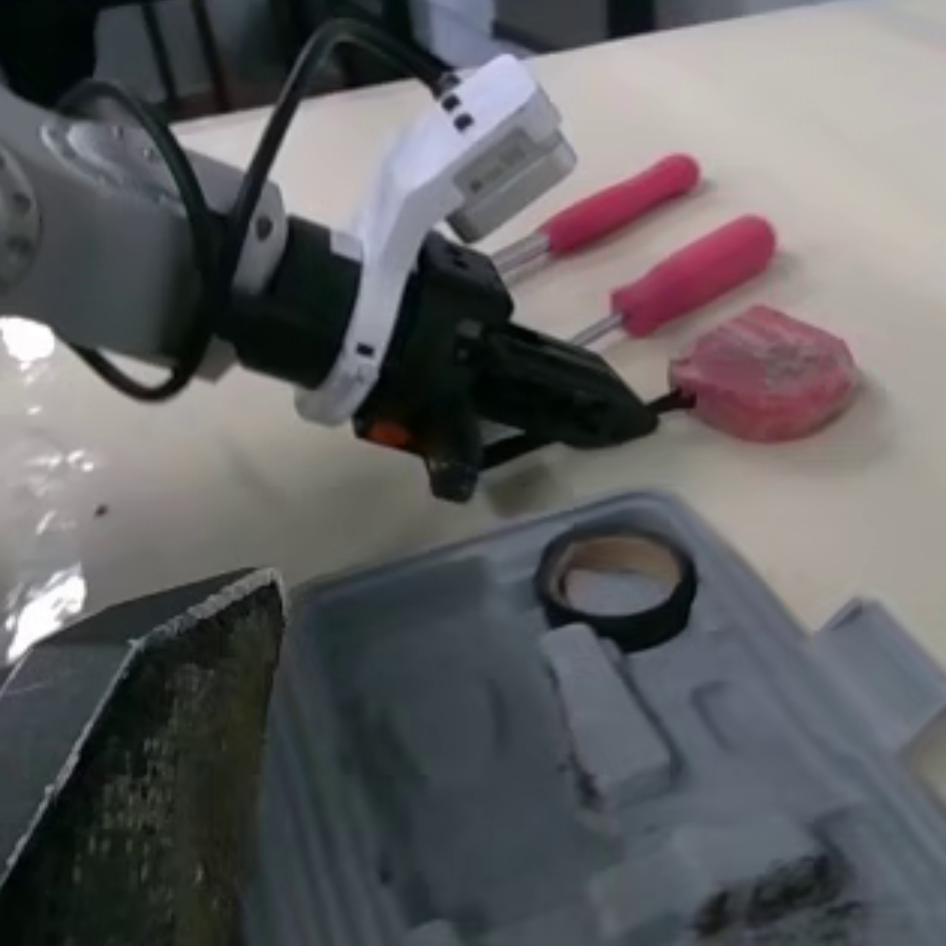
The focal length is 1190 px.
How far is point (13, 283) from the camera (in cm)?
30.1
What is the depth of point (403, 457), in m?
0.42
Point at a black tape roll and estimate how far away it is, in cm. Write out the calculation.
Pixel: (596, 548)
Edge pixels: (540, 558), (691, 608)
Size in pixels = sqrt((691 - 540)**2 + (608 - 558)**2) = 159 px
True size ~ 4.6 cm
Distance = focal length * true size / size in pixels = 1190 * 4.6 / 159 = 34.4 cm
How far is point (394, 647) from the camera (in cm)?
32.3
